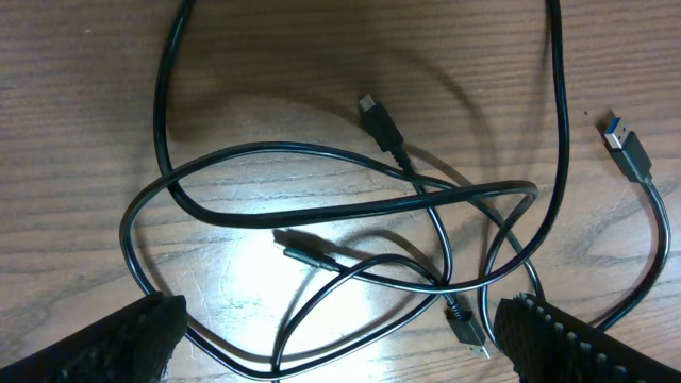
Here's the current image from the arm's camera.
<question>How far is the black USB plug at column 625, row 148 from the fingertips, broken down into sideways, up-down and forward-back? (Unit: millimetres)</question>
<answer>right 151, up 13, forward 104</answer>
